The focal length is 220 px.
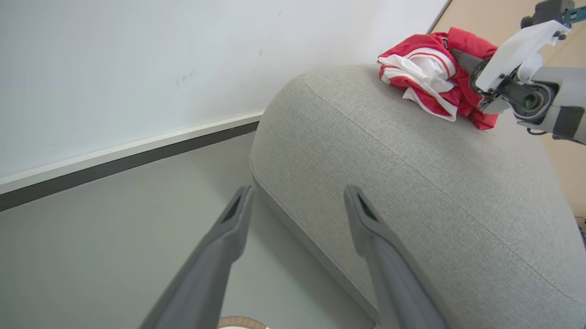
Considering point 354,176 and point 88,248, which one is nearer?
point 354,176

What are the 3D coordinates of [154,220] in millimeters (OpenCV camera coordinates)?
(-286, 97, 457)

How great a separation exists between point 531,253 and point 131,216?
64.4cm

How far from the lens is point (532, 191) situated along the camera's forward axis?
307mm

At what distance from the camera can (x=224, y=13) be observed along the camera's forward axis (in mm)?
431

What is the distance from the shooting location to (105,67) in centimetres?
35.2

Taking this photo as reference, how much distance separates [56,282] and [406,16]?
1.418 meters

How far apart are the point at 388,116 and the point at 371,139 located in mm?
52

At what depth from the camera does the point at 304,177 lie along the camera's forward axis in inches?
14.93

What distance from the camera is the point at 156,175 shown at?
1.736ft

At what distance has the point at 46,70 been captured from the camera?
299 millimetres

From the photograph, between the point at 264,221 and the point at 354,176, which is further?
the point at 264,221

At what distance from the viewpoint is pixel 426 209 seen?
28.5cm

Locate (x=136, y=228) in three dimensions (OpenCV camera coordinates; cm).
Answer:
(-31.1, 10.9, 43.4)

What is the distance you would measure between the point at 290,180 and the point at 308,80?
175 mm

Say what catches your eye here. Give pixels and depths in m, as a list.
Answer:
- white wall (138, 68): 0.389 m
- clothing (430, 68): 0.338 m
- grey seat (389, 151): 0.308 m

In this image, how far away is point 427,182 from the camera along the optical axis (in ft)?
0.951

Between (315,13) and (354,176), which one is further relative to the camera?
(315,13)
